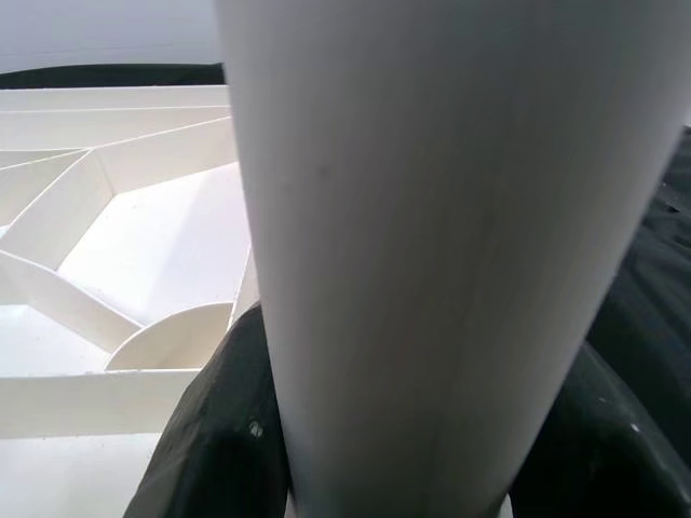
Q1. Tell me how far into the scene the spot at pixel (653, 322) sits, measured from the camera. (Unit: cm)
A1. approx. 17.5 centimetres

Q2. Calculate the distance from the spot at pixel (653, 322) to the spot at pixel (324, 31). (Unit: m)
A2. approx. 0.191 metres

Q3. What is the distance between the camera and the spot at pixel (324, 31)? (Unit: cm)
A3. approx. 4.2 centimetres

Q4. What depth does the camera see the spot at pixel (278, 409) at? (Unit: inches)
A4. approx. 2.4 inches

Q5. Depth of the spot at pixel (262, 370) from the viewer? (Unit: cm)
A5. approx. 6.2 centimetres

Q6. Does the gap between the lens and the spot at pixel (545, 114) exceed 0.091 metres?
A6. no

